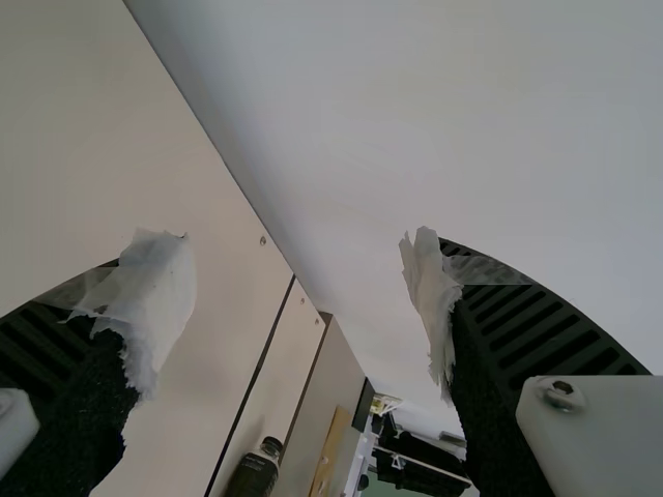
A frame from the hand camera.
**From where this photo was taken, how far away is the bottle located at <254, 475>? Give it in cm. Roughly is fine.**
70 cm

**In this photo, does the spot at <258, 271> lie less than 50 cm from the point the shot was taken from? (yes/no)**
no

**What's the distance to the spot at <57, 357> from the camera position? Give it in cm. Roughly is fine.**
8 cm

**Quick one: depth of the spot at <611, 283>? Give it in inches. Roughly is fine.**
21 in

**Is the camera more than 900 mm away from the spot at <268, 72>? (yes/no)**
no

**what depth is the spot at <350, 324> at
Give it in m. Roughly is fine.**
1.08 m

